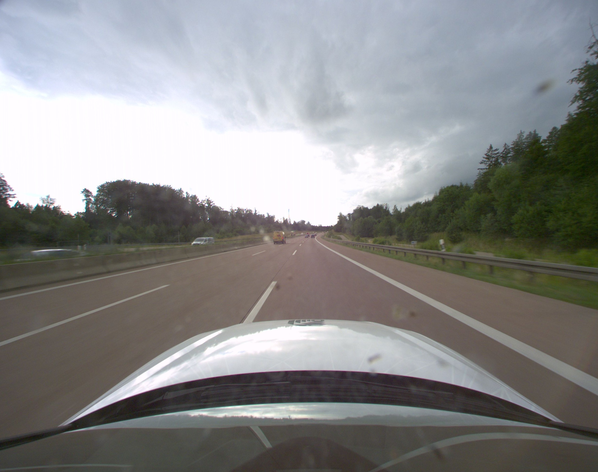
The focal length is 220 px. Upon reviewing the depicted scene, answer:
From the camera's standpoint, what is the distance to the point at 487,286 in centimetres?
643

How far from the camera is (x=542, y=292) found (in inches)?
217

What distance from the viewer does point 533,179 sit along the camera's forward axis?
36.2 meters

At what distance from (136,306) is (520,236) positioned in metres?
43.5

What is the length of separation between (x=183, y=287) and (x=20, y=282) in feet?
17.5

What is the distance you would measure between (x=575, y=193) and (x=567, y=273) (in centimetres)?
3581

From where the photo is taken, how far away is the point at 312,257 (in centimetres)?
1658

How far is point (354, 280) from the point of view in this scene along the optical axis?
7.53 metres

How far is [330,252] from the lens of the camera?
2041 cm

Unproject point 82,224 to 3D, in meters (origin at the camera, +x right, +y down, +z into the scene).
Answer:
(-55.81, -2.56, 56.47)

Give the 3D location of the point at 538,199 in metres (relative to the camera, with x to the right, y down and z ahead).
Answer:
(33.86, -5.08, 32.21)

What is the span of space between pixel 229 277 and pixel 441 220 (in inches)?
2489

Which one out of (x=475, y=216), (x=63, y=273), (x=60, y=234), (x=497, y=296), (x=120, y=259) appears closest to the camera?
(x=497, y=296)

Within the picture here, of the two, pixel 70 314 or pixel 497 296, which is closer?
pixel 70 314

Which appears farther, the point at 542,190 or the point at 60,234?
the point at 60,234

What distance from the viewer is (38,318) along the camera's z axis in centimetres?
440

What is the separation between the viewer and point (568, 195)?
1099 inches

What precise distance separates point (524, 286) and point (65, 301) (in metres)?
11.9

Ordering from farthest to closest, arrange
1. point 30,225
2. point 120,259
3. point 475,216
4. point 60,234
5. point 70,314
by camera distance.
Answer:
point 60,234
point 30,225
point 475,216
point 120,259
point 70,314

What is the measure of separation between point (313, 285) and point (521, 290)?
548 cm

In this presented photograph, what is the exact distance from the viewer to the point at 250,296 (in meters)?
5.82

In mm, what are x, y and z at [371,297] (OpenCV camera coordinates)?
(1661, 1511, 5445)

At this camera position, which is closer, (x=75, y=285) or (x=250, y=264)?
(x=75, y=285)
